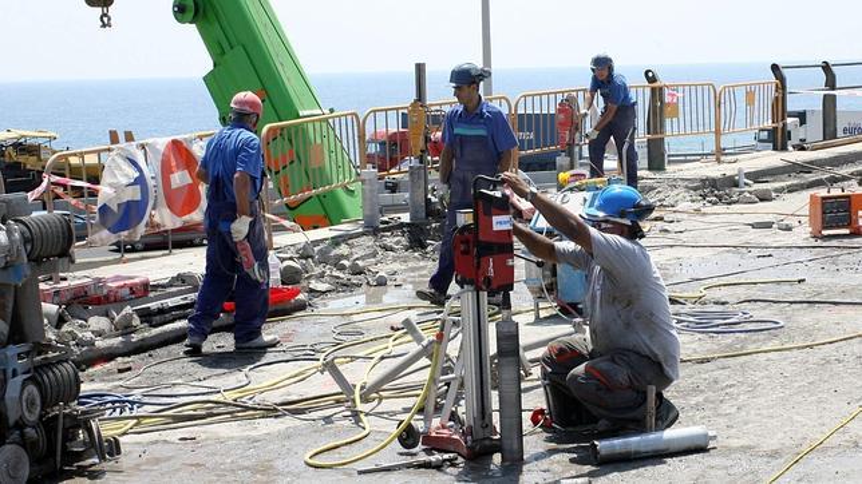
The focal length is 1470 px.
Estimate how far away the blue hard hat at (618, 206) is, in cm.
782.0
